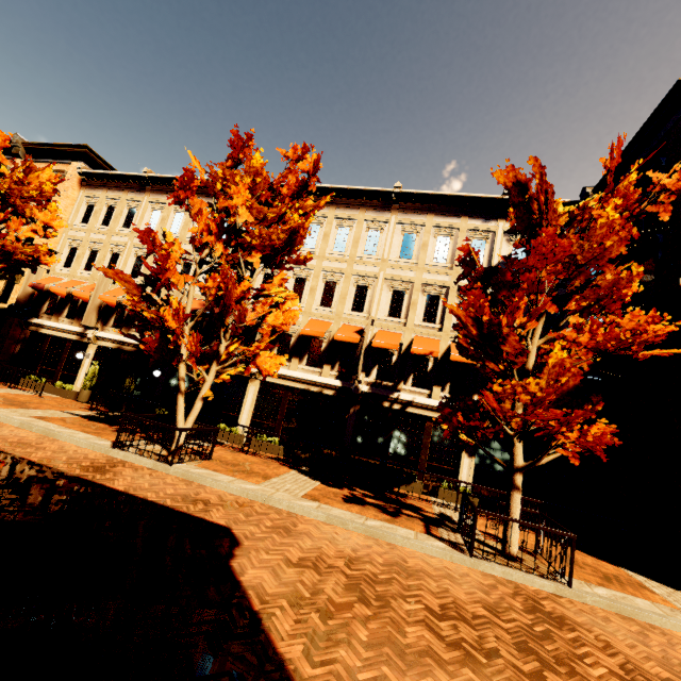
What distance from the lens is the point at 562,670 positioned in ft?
14.7

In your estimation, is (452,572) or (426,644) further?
(452,572)

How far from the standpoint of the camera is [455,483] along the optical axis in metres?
13.8

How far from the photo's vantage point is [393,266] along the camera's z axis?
16.4 m

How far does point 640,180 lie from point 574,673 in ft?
52.4

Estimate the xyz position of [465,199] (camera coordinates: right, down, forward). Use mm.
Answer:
(5861, -6609, 15961)

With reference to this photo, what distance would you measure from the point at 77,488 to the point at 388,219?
51.2ft

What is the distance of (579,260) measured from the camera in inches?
325

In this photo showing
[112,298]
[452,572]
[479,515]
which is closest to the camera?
[452,572]

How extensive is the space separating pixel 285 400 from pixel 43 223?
1278cm

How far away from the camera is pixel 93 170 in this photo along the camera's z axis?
69.3 feet

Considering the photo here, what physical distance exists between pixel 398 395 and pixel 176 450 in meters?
8.85

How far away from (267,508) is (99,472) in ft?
13.3

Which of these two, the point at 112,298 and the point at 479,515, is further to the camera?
the point at 112,298

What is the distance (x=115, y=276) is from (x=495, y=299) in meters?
10.8

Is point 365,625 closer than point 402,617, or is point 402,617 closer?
point 365,625

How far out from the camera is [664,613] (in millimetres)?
6820

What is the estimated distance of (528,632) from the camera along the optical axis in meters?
5.25

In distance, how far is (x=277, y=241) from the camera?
36.6 feet

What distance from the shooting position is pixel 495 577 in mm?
7121

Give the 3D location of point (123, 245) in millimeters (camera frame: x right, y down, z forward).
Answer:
(-12739, -5602, 20031)

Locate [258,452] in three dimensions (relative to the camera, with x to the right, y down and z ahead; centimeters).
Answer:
(-351, 478, 1450)

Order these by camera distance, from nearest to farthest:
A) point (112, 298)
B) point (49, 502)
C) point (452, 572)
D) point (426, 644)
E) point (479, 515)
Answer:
point (426, 644), point (49, 502), point (452, 572), point (479, 515), point (112, 298)
